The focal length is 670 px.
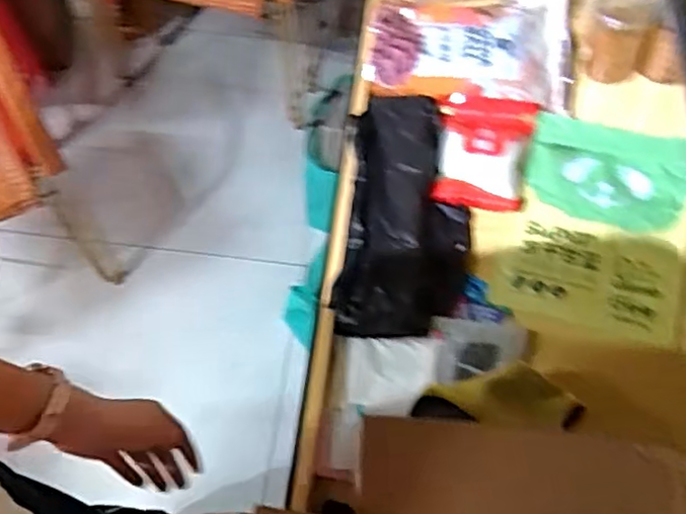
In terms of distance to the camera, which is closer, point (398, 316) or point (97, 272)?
point (398, 316)

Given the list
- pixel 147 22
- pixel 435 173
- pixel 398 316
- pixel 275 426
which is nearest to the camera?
pixel 398 316

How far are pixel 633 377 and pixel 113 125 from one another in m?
1.518

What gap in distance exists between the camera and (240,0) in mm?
1568

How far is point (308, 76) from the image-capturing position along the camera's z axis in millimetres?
1949

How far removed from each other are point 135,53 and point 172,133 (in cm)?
32.1

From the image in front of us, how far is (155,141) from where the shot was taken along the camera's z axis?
183.5 cm

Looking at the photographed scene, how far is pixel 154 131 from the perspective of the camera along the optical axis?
1.856 meters

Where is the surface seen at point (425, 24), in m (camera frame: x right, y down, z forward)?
(0.127, -0.361, 1.041)

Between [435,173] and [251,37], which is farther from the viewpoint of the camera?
[251,37]

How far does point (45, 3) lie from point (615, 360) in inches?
68.40

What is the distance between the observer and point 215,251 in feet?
5.407

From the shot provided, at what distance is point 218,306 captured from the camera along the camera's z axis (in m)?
1.570

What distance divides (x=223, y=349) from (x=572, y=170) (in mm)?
879

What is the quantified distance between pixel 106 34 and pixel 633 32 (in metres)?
1.530

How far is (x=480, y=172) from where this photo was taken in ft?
3.153

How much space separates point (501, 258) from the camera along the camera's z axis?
2.967 feet

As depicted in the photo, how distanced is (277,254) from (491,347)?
2.922ft

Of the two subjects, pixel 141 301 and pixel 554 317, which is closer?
pixel 554 317

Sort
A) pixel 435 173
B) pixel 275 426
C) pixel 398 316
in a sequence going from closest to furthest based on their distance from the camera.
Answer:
pixel 398 316, pixel 435 173, pixel 275 426

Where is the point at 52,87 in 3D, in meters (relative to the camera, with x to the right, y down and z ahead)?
(-0.814, -0.475, 1.878)

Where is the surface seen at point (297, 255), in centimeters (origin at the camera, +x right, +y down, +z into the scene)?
(-11.1, -0.4, 162.6)

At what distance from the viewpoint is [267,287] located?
1.587m
